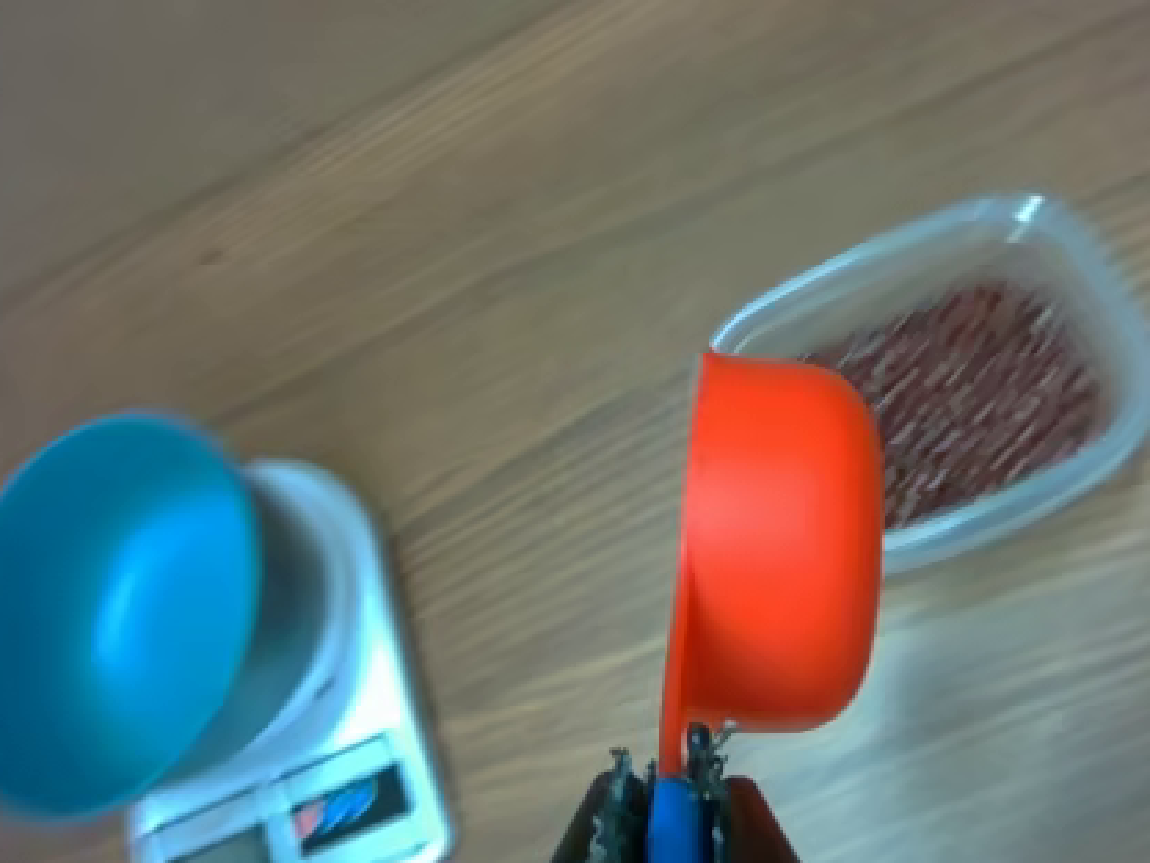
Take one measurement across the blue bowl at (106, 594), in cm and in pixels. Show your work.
Physical span ≈ 16.6 cm
Opposite edges: (6, 804), (192, 432)
Span in the image = √((192 − 6)² + (804 − 432)²) = 416 px
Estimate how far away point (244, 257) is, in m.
0.540
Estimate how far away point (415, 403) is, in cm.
47.6
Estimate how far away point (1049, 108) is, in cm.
41.9
